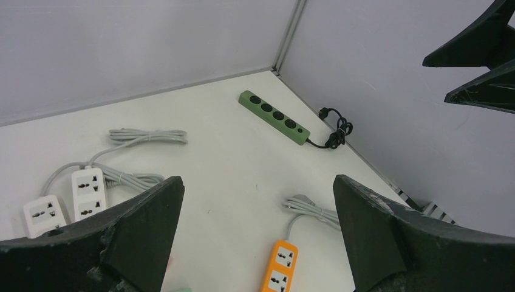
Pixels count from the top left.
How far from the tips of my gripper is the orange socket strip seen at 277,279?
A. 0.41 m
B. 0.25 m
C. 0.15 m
A
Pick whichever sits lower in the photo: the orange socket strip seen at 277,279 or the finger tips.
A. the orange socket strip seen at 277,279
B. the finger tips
A
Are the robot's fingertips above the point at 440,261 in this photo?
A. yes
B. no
A
